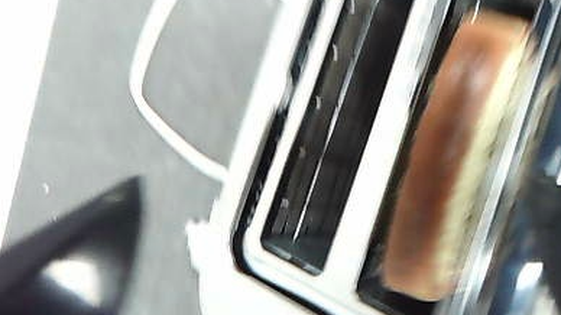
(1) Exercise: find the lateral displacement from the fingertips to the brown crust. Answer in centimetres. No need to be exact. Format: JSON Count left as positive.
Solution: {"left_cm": -5}
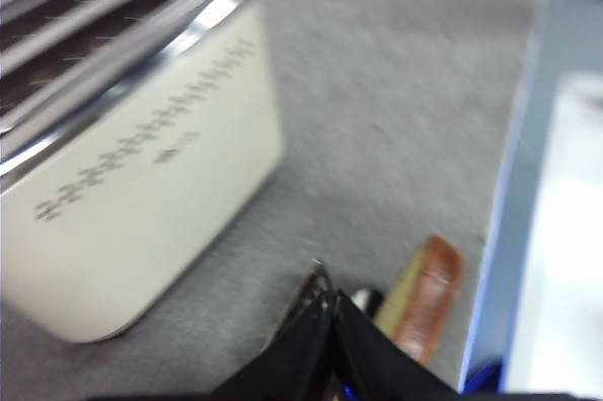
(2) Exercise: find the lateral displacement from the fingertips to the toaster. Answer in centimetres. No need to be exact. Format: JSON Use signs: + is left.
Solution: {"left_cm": 11}
